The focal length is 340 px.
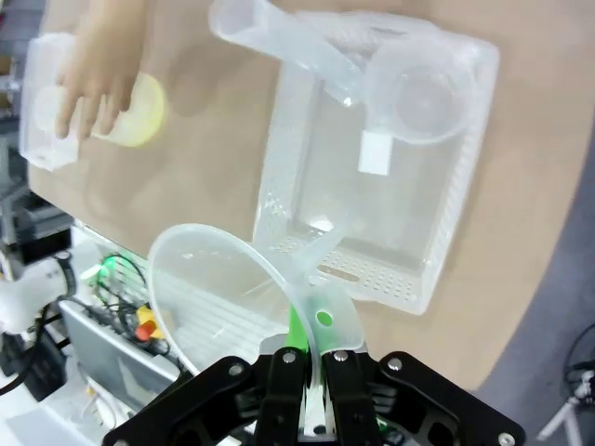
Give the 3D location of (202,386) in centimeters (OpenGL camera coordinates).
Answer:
(-2.8, -4.6, -8.8)

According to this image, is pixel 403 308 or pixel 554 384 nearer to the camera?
pixel 403 308

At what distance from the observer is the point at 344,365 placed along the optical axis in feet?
0.319

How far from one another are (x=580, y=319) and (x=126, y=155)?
1649 mm

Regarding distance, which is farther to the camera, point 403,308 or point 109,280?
point 109,280

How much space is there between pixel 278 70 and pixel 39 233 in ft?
6.394

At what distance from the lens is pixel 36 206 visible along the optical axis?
1852 millimetres

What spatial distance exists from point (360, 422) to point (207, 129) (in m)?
0.470

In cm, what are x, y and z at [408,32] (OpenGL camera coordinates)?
(11.2, 20.0, -29.4)

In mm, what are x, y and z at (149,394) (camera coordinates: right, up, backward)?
(-471, -524, -896)

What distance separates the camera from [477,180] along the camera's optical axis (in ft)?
1.150

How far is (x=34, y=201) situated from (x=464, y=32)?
2534 mm

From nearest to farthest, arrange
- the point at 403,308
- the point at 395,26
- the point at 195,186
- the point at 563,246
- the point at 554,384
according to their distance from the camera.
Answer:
the point at 395,26 < the point at 403,308 < the point at 195,186 < the point at 563,246 < the point at 554,384

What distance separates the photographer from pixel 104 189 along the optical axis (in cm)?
60.4

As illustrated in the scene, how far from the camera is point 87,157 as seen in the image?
60.8 centimetres

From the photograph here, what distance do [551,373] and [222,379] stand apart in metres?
1.676

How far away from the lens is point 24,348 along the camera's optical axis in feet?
6.502

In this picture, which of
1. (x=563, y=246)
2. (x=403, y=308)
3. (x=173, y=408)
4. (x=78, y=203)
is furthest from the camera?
(x=563, y=246)

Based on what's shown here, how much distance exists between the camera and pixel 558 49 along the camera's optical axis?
0.268 metres

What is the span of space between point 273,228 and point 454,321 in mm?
267

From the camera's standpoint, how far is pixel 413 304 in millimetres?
341

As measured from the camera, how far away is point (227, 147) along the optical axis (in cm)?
46.9

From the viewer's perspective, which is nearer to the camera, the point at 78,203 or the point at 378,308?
the point at 378,308
